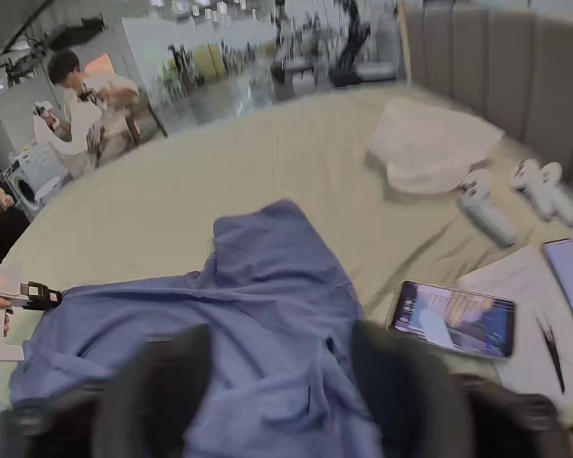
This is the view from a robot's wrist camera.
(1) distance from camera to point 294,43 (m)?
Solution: 3.175 metres
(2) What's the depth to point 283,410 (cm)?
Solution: 19.8 centimetres
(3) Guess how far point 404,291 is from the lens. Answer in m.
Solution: 0.260 metres
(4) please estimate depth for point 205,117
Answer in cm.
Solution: 329.5 centimetres
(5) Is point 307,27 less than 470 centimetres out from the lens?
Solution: yep
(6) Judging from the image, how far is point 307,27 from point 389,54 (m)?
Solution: 1.377 metres
